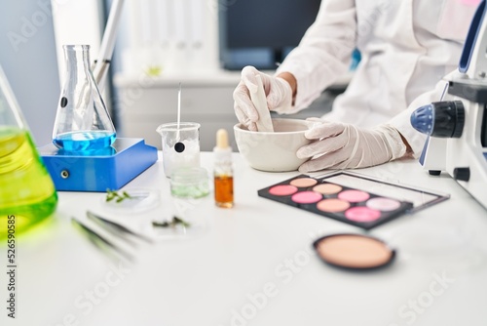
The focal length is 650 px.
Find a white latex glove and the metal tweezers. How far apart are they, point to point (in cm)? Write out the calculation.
White latex glove: at (349, 146), depth ≈ 80.9 cm
Metal tweezers: at (112, 230), depth ≈ 64.9 cm
Difference in the image plane ≈ 27.5 cm
Depth difference = 80.9 - 64.9 = 16.0 cm
Distance = sqrt(difference in the image plane^2 + depth difference^2) = sqrt(27.5^2 + 16.0^2) = 31.8 cm
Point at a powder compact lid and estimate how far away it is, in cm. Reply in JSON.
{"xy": [354, 251], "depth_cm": 59.1}
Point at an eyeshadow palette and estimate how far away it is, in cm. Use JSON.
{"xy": [350, 197], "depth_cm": 69.7}
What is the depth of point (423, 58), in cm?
105.3
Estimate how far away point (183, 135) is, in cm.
79.5
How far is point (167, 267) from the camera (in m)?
0.590
